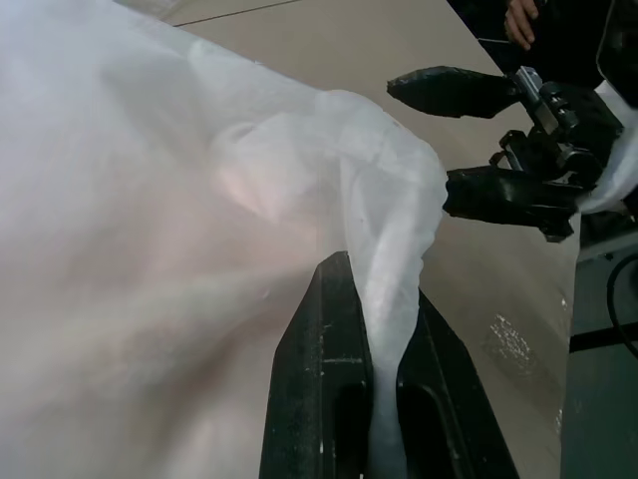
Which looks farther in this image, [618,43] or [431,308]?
[618,43]

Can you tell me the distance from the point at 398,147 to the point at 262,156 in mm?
43

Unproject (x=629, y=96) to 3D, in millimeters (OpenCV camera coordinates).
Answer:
(130, -61, 163)

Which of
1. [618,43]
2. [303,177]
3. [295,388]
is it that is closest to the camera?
[295,388]

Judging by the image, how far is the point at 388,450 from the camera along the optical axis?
0.060 meters

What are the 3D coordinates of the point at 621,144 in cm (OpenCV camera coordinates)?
(13.0, -4.2, 16.7)

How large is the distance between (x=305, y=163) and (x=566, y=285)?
1.152ft

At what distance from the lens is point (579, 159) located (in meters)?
0.163

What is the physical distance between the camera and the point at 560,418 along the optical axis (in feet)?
0.911

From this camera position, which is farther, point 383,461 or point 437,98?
point 437,98

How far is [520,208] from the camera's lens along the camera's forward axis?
0.540 ft

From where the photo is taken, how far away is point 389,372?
61mm

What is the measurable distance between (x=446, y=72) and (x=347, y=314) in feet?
0.565

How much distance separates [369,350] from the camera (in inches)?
2.37

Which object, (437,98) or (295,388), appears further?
(437,98)

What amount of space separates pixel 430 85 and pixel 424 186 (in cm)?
13.6

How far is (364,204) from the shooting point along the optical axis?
79 mm

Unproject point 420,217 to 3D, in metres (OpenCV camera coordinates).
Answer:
(0.019, -0.005, 0.075)

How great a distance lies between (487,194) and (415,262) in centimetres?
10.3

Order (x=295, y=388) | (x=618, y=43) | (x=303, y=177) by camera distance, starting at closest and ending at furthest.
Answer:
(x=295, y=388) → (x=303, y=177) → (x=618, y=43)

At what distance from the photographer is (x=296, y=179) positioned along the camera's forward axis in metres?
0.111

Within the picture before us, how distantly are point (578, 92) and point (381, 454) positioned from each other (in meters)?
0.186

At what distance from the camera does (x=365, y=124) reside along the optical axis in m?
0.102
